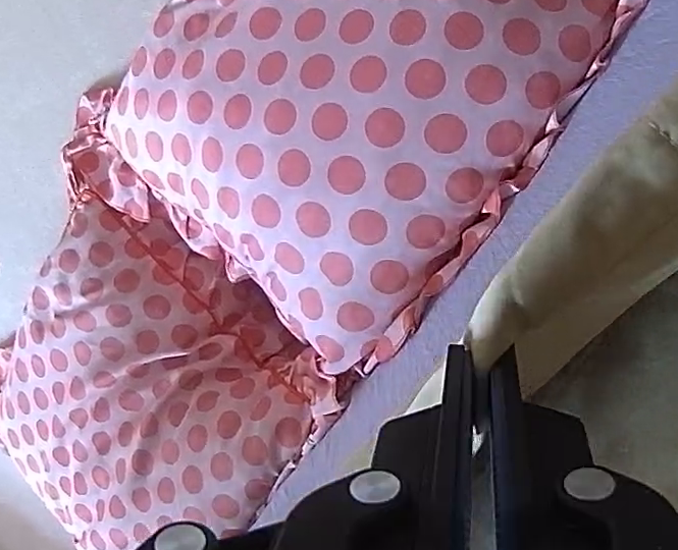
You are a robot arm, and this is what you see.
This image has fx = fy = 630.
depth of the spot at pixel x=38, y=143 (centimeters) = 70
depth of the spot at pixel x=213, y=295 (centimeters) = 67
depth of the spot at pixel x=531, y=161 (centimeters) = 42
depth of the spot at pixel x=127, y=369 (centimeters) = 66
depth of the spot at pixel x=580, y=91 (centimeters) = 40
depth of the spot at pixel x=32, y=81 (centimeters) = 68
